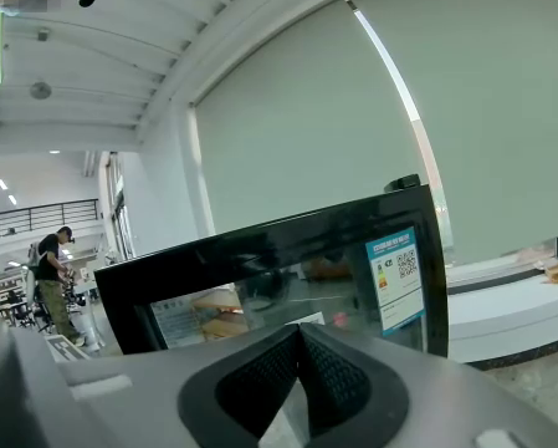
measured depth of pixel column 160, row 117 - 1822 mm
camera-to-blue sticker at column 393, row 279 distance - 167 mm
pixel column 455, row 120 depth (from camera) - 653 mm
pixel column 455, row 120 / the blue sticker at column 393, row 279 distance - 1092 mm
pixel column 274, row 88 depth (from camera) - 1219 mm
pixel column 160, row 117 to pixel column 265, row 138 straight line - 1457 mm
pixel column 461, row 249 observed depth - 737 mm
farther of pixel column 316, row 227 and pixel column 265, row 138 - pixel column 265, row 138
